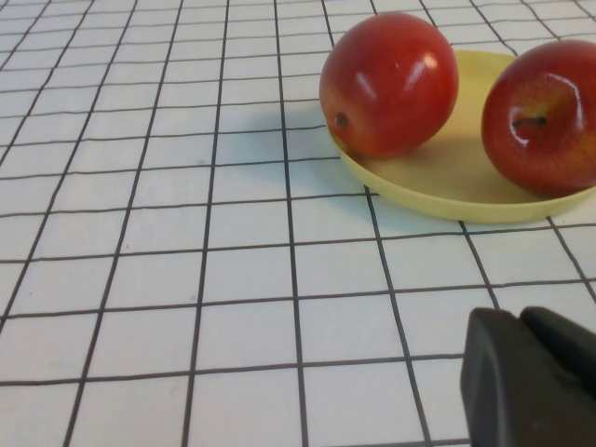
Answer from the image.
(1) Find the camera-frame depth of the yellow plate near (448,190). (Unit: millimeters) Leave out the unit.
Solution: 333
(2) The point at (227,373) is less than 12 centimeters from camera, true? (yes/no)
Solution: No
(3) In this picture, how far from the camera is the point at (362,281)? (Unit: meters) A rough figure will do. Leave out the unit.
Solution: 0.29
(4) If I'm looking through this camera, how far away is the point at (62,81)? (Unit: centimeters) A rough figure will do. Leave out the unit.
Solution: 47
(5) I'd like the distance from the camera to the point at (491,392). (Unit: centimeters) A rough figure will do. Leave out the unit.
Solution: 8
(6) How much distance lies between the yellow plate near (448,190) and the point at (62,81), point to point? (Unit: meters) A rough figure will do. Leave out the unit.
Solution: 0.33
